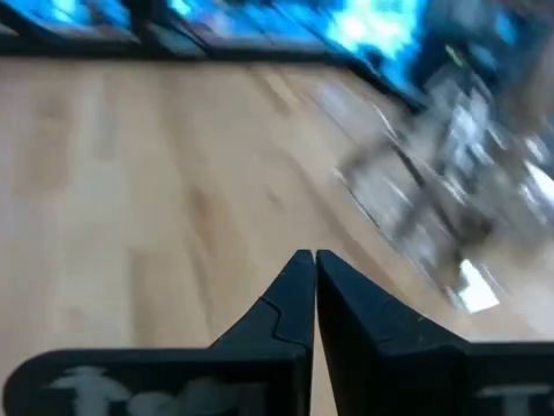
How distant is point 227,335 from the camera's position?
0.203 ft

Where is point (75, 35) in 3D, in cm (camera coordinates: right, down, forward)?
(-30.1, -25.9, 56.1)

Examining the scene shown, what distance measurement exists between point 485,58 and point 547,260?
0.19 metres

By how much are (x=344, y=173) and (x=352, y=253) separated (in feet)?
0.36

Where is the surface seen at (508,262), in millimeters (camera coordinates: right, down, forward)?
(199, 47, 316)

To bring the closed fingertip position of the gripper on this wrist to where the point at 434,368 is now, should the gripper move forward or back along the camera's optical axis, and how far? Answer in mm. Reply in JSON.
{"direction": "back", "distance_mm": 67}

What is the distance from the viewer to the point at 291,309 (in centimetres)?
7.0

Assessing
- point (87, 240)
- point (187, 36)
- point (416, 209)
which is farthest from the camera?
point (187, 36)

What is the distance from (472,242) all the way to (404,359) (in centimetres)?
24.8

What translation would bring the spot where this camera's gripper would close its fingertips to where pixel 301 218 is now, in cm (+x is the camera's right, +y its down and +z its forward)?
(0.9, -0.8, 22.2)

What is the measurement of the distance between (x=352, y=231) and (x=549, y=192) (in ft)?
0.63

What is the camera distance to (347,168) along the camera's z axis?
0.39 m

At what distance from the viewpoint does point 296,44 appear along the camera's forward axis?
700 millimetres

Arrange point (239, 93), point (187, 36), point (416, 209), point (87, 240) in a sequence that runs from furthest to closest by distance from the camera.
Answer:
point (187, 36) > point (239, 93) > point (416, 209) > point (87, 240)

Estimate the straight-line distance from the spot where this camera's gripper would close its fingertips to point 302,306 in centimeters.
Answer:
3.9

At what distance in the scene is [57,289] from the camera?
9.52 inches

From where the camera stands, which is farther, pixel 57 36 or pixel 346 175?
pixel 57 36

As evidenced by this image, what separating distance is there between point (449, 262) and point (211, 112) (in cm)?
32.4

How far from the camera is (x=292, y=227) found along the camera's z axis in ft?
1.05

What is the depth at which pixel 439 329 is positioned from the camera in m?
0.06

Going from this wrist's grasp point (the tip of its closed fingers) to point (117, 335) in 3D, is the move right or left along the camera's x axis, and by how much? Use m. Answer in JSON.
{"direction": "left", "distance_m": 0.107}

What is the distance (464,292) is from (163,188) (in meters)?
0.26

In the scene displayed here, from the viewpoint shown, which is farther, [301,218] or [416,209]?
[301,218]

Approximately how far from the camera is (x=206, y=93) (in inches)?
20.24

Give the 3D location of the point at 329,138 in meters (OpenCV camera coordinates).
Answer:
(0.065, -0.085, 0.457)

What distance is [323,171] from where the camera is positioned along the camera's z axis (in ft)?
1.30

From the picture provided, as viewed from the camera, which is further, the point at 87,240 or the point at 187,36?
the point at 187,36
